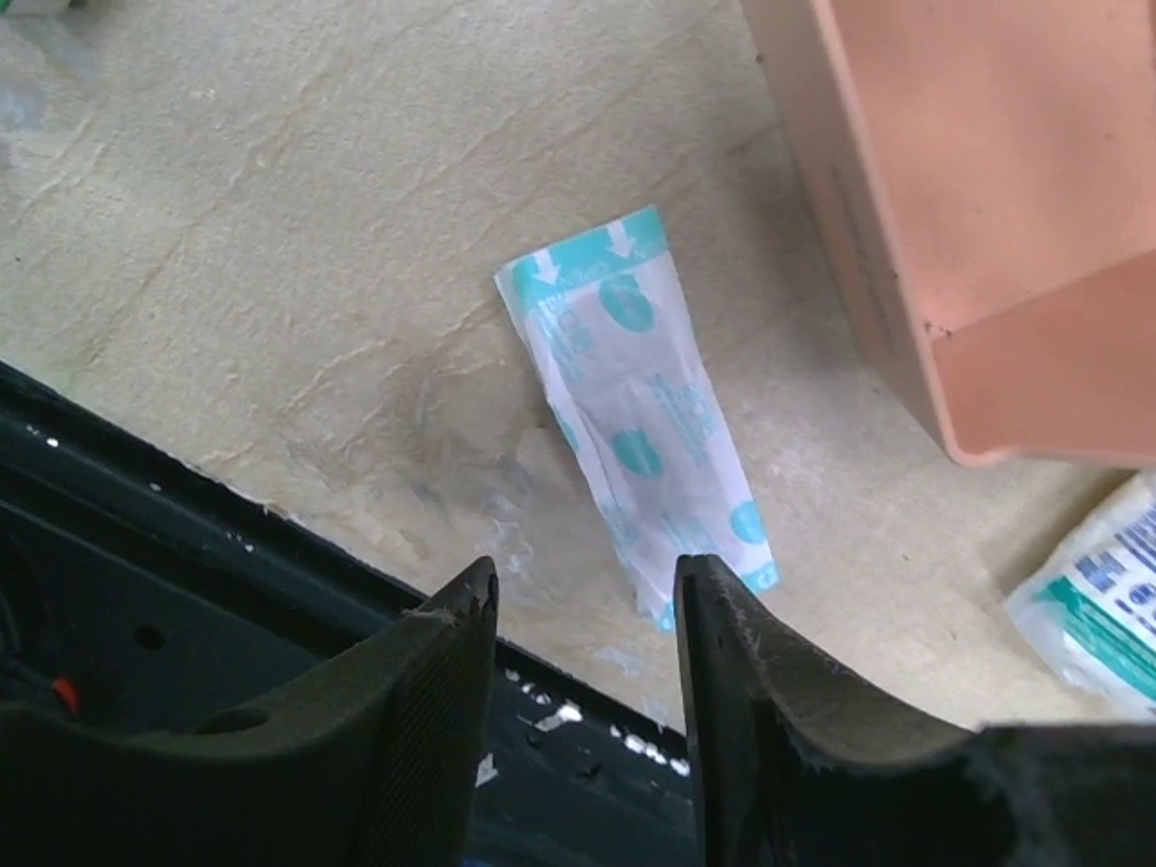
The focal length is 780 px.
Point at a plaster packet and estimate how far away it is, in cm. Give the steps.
Location: (589, 289)
Edges: (574, 452), (714, 393)
Apparent size = √((714 - 574)² + (452 - 393)²) = 152 px
Actual size ≈ 3.0 cm
Depth = focal length × actual size / apparent size = 780 × 3.0 / 152 = 15.4 cm
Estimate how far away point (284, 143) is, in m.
0.129
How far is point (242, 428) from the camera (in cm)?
15.2
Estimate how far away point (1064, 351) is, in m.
0.128
